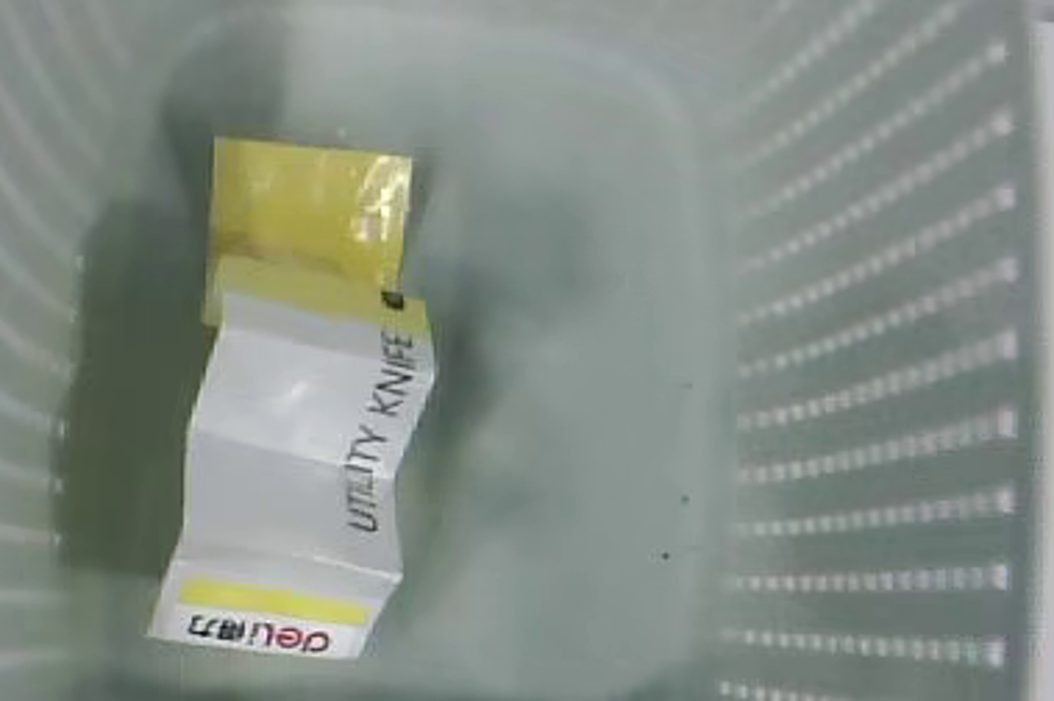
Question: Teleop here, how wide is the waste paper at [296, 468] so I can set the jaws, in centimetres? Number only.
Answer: 3.8

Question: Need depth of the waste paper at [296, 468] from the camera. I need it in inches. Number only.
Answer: 9.0

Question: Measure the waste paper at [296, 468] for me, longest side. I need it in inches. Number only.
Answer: 3.7

